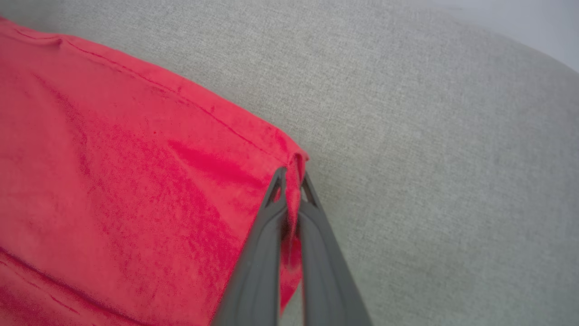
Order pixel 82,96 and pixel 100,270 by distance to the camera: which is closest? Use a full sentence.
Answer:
Looking at pixel 82,96 and pixel 100,270, what sits nearer the lens is pixel 100,270.
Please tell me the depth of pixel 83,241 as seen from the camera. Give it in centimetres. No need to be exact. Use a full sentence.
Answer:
Pixel 83,241 appears at a camera distance of 15 centimetres.
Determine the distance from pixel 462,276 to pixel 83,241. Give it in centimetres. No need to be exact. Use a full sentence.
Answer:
In the real scene, pixel 462,276 and pixel 83,241 are separated by 27 centimetres, point to point.
